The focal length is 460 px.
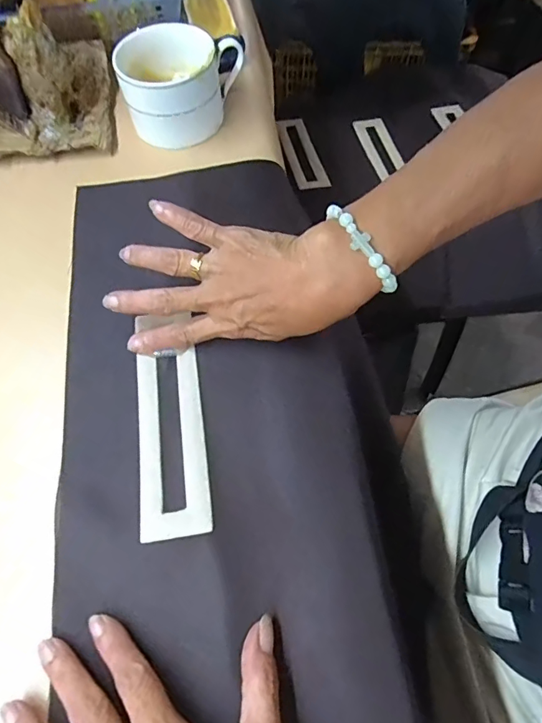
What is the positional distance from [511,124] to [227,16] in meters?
0.366

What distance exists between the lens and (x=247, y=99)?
0.450 metres

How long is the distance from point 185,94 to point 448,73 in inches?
21.55

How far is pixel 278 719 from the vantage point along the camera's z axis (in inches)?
8.46

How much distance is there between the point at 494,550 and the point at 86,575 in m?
0.269

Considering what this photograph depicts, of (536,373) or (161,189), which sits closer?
(161,189)

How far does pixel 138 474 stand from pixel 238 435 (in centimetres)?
6.5

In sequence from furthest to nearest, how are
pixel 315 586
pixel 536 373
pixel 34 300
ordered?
pixel 536 373
pixel 34 300
pixel 315 586

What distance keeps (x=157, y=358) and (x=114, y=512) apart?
10.4 cm

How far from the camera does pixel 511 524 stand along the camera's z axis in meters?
0.324

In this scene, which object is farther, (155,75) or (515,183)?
(155,75)

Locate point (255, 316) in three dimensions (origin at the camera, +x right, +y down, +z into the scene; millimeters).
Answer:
(-9, -28, 284)

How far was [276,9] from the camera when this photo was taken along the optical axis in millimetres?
719

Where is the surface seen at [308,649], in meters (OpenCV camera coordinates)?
(0.019, 0.148, 0.238)

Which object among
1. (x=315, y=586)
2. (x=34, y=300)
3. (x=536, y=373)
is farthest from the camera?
(x=536, y=373)

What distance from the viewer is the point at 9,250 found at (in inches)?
15.01

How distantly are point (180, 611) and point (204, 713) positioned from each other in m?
0.046

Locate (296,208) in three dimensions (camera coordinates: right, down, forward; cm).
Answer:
(2.4, -14.0, 42.5)

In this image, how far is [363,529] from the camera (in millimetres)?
277

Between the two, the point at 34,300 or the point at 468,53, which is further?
the point at 468,53

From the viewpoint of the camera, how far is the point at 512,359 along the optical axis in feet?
4.348

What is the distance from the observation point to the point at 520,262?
57.7 cm

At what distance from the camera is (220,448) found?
29.0cm
